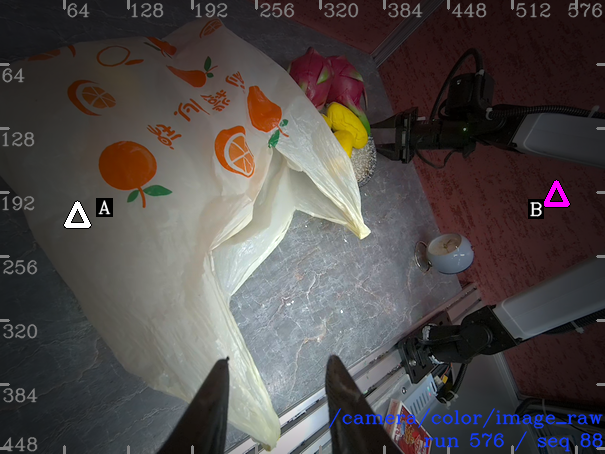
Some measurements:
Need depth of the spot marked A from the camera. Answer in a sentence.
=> The camera sees the spot marked A at a depth of 17.2cm.
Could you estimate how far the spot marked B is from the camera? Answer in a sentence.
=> Judging by eye, the spot marked B is 63.5cm from the camera.
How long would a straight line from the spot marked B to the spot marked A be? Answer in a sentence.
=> Measured point to point, the spot marked B and the spot marked A are 87.0cm apart.
